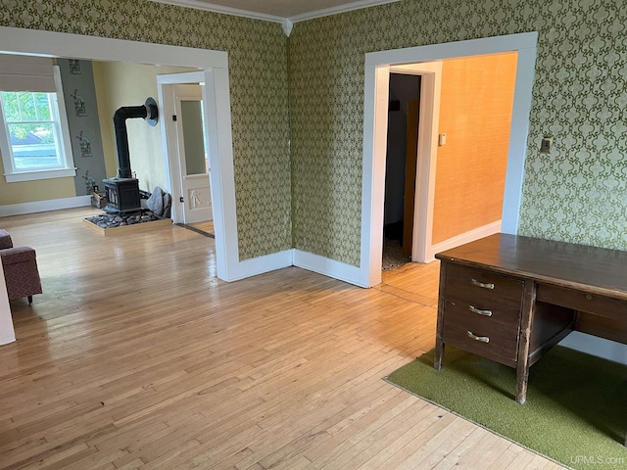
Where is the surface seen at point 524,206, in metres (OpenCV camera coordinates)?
(1.37, -0.19, 2.94)

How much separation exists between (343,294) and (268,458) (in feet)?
6.80

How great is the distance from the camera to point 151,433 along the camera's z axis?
224cm

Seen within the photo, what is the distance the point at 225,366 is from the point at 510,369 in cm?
176

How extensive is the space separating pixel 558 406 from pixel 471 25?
239cm

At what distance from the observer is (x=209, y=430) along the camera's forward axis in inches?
89.0

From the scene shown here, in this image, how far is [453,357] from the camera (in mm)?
2928

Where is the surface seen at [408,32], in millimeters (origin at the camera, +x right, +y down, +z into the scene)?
(707, -1513, 3381)

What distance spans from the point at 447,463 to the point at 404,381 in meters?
0.66

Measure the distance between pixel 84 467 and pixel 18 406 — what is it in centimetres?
73

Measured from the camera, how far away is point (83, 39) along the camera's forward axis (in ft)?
10.1

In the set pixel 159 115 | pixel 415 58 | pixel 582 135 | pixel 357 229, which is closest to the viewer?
pixel 582 135

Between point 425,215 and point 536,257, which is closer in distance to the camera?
point 536,257

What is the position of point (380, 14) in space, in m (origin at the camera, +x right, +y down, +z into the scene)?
(0.53, -1.73, 3.54)

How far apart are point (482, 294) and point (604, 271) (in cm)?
58

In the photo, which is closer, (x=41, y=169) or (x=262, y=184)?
(x=262, y=184)

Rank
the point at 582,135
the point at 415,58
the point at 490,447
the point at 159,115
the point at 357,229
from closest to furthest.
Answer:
the point at 490,447 → the point at 582,135 → the point at 415,58 → the point at 357,229 → the point at 159,115

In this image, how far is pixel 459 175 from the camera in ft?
16.2

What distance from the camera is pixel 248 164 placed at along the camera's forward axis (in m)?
4.27

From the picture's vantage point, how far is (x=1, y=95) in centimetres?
691

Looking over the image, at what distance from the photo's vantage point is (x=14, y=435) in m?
2.23

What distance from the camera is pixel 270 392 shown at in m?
2.58

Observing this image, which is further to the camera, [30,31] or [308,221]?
[308,221]
